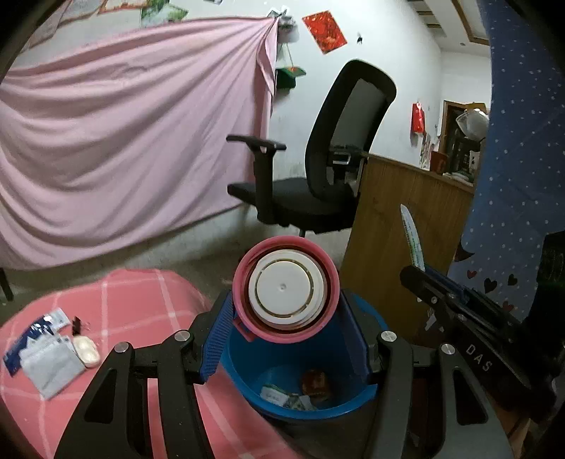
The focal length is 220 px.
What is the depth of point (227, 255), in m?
1.29
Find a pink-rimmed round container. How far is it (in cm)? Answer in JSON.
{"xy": [251, 326], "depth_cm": 10.8}
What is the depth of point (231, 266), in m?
1.20
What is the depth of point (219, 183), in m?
1.08
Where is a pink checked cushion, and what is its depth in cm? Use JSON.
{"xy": [138, 308], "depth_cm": 24.4}
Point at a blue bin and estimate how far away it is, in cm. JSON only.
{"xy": [256, 364], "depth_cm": 42.3}
